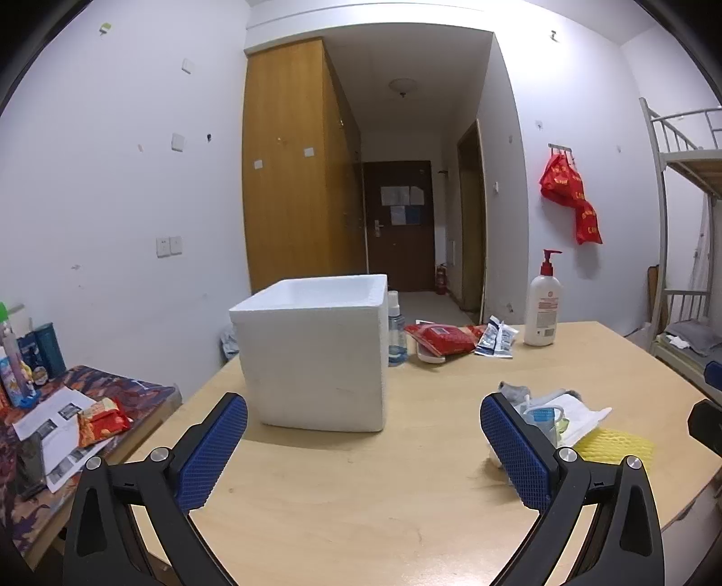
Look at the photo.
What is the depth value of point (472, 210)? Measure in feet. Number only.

9.1

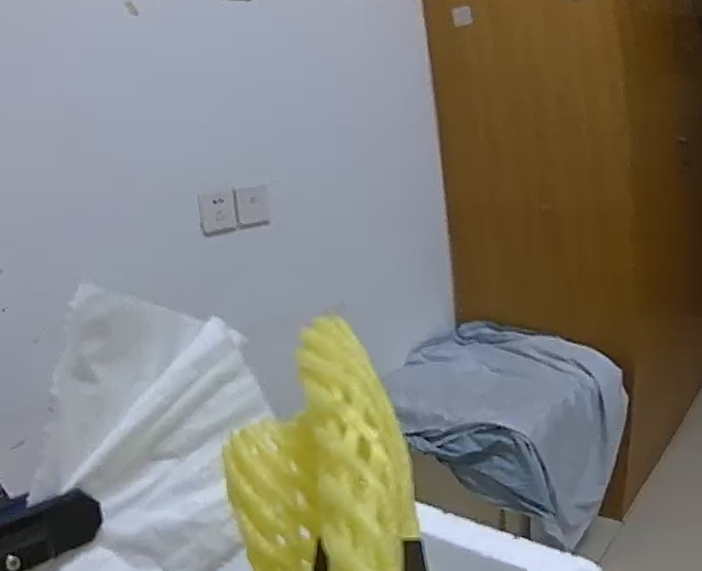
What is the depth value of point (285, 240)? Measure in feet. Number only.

4.3

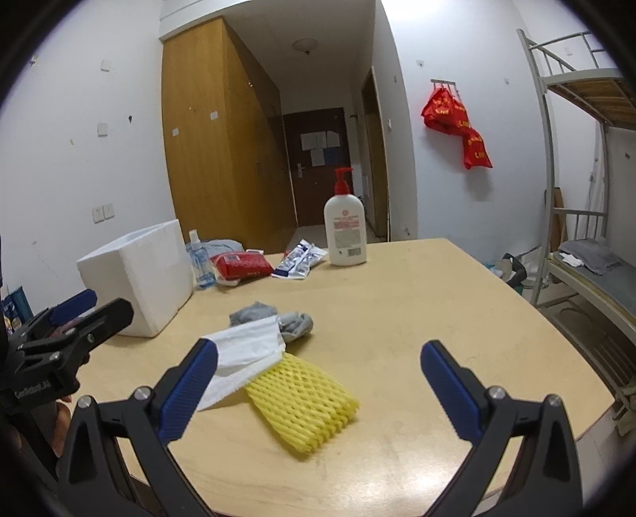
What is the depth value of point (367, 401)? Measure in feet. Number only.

0.7

